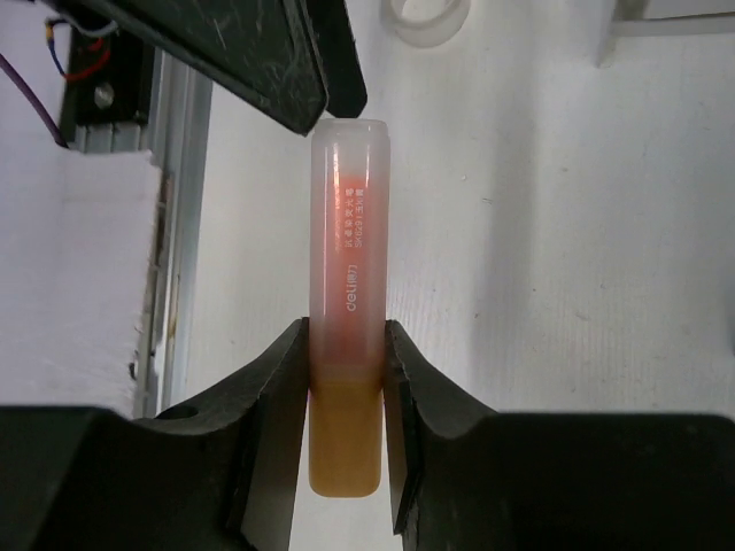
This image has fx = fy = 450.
Prompt: Determine the physical width of the highlighter. Answer in millimeters.
Response: 22

Prompt: Report the depth value at the highlighter. Answer in millimeters.
Response: 129

Prompt: What is the maximum extent of the highlighter? Answer in millimeters.
Response: 114

